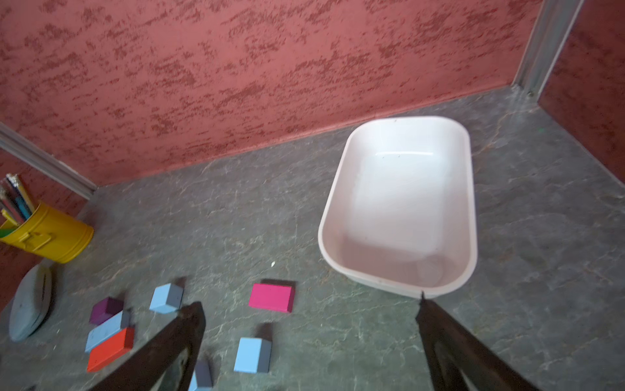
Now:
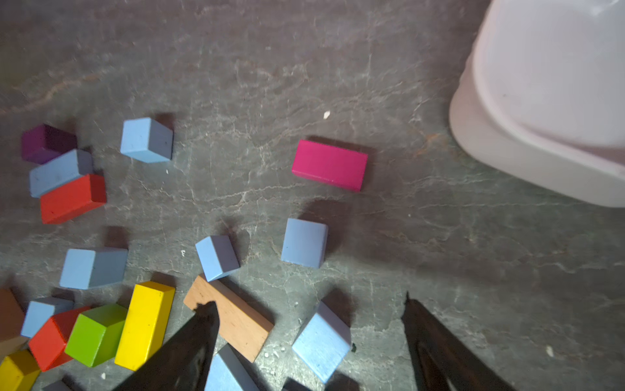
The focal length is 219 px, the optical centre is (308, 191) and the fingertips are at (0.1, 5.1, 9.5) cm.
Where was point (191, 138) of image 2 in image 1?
[194, 292]
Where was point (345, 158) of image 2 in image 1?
[279, 291]
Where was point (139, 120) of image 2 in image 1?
[164, 285]
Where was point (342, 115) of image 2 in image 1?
[282, 263]
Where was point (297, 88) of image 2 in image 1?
[257, 250]
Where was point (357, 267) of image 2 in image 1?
[290, 372]
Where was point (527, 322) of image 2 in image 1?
out of view
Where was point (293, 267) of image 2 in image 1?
[248, 381]
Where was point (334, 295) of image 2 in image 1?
out of view
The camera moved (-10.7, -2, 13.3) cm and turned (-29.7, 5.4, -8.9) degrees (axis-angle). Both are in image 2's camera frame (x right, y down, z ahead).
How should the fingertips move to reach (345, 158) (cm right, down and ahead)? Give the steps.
In image 1: (279, 291)
Lens distortion: small
Corrected for the turn = (279, 291) rotated by (29.7, -5.4, 8.9) degrees = (255, 165)
Parallax in x = 255 − 345 = -90 px
Pixels from centre = 255 − 308 = -53 px
Depth = (focal length × move right − pixels from centre × move ahead) ÷ parallax = (219 × (-10.7) − (-53) × 13.3) ÷ (-90) = (-2343.3 − (-704.9)) ÷ (-90) = -1638.4 ÷ (-90) = 18.2 cm
Right of the camera = (x − centre x) × depth ÷ focal length = (345 − 308) × 18.2 ÷ 219 = 3.1 cm
Down from the camera = (y − centre y) × depth ÷ focal length = (158 − 191) × 18.2 ÷ 219 = -2.7 cm
Offset = (right, down, depth) − fingertips = (3.1, -2.7, 18.2) − (0.1, 5.1, 9.5) = (3.0, -7.8, 8.7) cm
Is that point where the fingertips would close? no
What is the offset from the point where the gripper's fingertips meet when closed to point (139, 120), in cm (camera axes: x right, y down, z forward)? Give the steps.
In image 1: (164, 285)
Lens distortion: small, but non-square pixels can throw off triangulation
Estimated depth ≈ 20.6 cm
Right of the camera ≈ -15.9 cm
Down from the camera ≈ -6.2 cm
Offset = (right, down, depth) − fingertips = (-15.9, -6.2, 20.6) − (0.1, 5.1, 9.5) = (-16.0, -11.3, 11.1) cm
Is that point where the fingertips would close? no
